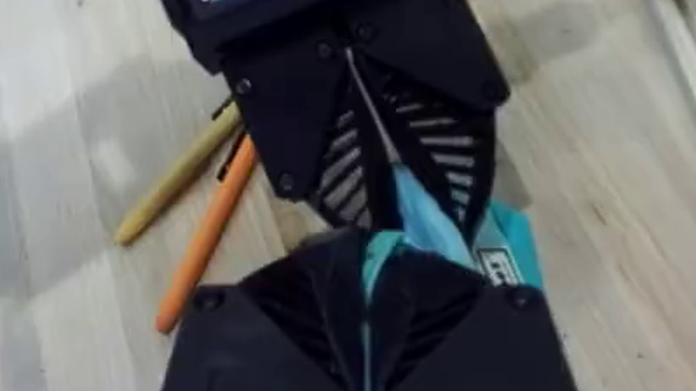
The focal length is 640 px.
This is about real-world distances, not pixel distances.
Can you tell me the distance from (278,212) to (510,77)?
140 millimetres

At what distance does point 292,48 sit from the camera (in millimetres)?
214

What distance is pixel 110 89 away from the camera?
384 mm

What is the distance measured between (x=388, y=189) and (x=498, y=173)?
10.9 cm

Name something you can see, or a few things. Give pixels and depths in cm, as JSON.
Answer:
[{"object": "orange pen", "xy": [206, 238], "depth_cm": 32.5}, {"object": "yellow pen", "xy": [173, 184], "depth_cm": 34.2}, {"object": "bag", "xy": [504, 246], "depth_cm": 25.7}]

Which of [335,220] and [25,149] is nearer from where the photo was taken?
[335,220]

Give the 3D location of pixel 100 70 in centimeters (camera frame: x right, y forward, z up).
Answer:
(-15.0, 39.1, 7.6)

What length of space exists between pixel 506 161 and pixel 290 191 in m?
0.142

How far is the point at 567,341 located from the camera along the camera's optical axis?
278 mm

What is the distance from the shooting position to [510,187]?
310 mm

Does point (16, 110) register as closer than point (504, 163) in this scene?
No

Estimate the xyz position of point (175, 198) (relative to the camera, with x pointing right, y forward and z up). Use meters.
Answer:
(-0.093, 0.347, -0.001)

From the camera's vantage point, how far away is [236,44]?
0.687 feet

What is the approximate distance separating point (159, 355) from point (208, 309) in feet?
0.630

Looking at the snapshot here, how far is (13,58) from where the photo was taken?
410 millimetres

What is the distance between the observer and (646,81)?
315 millimetres

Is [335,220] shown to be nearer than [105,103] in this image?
Yes

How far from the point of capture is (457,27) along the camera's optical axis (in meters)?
0.213
